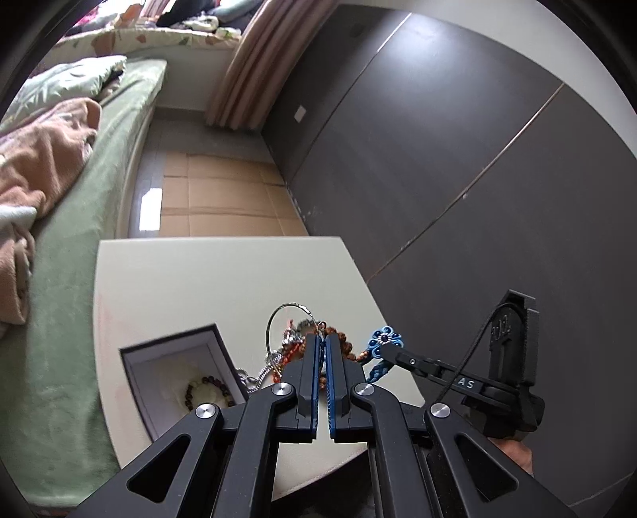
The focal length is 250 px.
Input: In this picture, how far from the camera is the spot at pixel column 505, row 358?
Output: about 6.3 inches
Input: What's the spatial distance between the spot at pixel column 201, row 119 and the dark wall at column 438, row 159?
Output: about 59.8 inches
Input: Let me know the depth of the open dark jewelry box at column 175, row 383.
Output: about 8.3 inches
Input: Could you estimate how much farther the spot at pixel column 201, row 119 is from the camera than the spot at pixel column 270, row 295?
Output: about 36.8 inches
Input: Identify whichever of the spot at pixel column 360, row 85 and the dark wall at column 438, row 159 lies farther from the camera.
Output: the spot at pixel column 360, row 85
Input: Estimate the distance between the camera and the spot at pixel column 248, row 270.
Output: about 13.7 inches
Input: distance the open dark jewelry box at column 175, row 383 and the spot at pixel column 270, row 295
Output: about 7.1 inches
